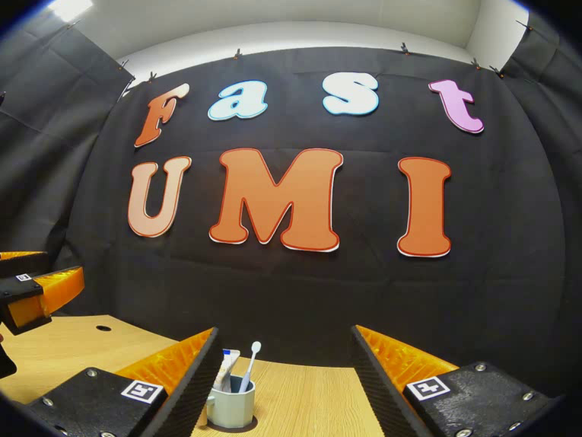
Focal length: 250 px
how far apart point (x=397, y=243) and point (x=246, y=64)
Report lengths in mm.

979

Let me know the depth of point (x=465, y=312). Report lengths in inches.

20.6

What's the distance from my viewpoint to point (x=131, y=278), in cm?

73.2

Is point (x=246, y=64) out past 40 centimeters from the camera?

Yes.

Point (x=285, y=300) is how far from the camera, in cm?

61.7

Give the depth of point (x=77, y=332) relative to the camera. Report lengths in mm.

516

